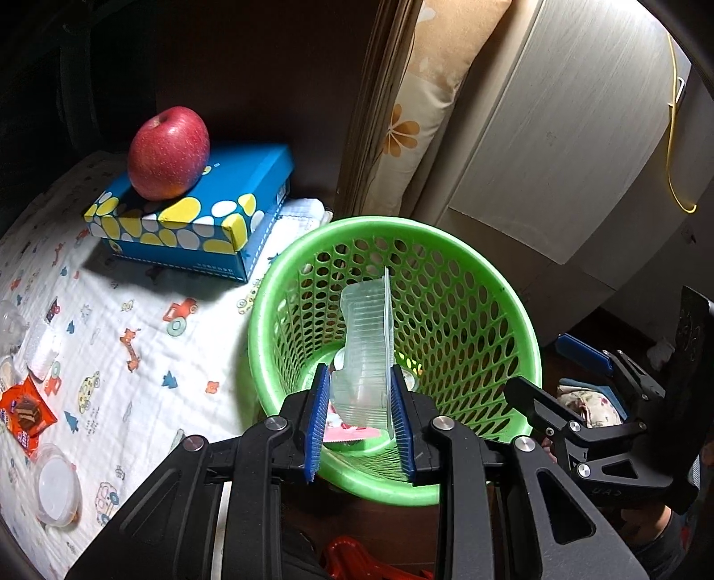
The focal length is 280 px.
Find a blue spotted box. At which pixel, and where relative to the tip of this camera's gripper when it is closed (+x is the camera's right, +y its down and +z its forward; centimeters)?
(197, 214), offset (-13.4, -11.0, 6.5)

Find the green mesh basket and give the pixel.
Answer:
(504,295)

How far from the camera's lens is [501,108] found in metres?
0.344

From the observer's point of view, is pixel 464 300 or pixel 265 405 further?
pixel 464 300

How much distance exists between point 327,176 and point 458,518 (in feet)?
1.131

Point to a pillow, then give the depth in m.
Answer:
[415, 112], 0.462 m

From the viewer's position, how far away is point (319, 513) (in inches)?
23.23

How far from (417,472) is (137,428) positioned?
245mm

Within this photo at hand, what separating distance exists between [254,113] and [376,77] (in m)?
0.147

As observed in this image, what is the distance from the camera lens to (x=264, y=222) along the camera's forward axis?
0.904 feet

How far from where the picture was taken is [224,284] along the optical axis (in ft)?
0.854

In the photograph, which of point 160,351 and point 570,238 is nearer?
point 160,351

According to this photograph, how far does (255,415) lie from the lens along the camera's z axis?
200 millimetres

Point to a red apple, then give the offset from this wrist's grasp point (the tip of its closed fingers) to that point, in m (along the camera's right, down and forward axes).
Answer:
(168, 154), offset (-0.154, -0.157, 0.032)

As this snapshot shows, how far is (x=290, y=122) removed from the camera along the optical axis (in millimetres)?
260

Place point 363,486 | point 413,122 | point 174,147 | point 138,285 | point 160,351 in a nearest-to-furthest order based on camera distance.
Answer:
point 363,486 < point 174,147 < point 160,351 < point 138,285 < point 413,122

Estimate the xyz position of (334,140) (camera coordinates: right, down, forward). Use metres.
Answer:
(-0.025, -0.186, 0.274)

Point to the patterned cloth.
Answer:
[112,339]

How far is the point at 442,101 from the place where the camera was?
0.433 m

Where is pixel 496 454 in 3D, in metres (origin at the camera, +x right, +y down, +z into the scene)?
(0.043, 0.046, 0.066)

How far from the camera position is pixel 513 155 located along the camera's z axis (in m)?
0.407

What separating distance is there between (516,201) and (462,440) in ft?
1.903

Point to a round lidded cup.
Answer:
[56,486]
